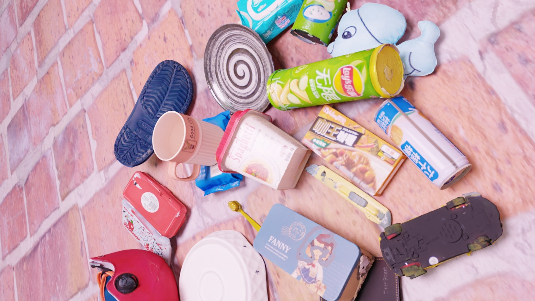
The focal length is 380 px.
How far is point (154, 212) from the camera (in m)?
0.823
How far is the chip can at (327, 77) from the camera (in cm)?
58.7
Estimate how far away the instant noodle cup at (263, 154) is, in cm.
64.5
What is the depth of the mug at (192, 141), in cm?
67.7
